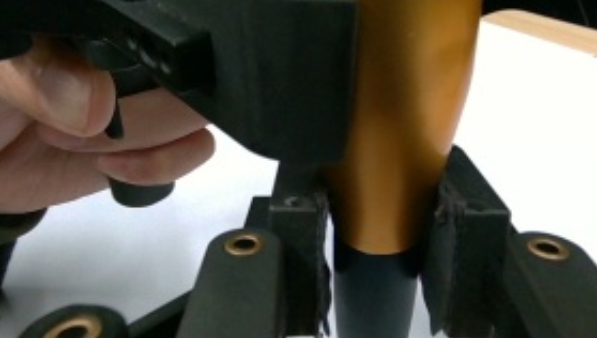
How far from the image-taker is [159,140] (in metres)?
0.160

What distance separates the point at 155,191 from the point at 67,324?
0.135 metres

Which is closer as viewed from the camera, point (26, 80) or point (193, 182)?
point (26, 80)

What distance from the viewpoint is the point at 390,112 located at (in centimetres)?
6.5

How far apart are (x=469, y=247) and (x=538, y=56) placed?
16.49 inches

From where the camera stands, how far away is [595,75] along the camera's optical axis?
374 millimetres

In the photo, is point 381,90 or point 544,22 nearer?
point 381,90

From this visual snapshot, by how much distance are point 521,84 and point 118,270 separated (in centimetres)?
34.4

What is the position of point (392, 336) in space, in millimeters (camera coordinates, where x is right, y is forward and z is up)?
(20, 100, -36)

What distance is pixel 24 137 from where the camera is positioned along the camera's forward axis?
170mm

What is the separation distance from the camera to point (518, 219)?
26.8 centimetres

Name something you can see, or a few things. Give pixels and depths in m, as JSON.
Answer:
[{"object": "slim black handle", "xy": [373, 319], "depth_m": 0.095}]

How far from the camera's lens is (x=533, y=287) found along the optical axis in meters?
0.059

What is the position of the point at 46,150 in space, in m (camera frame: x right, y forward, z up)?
(-0.093, 0.177, 0.007)

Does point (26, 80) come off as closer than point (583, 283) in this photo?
No

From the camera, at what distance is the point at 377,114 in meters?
0.065

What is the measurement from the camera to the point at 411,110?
0.065 m

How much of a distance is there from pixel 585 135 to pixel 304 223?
1.037 ft
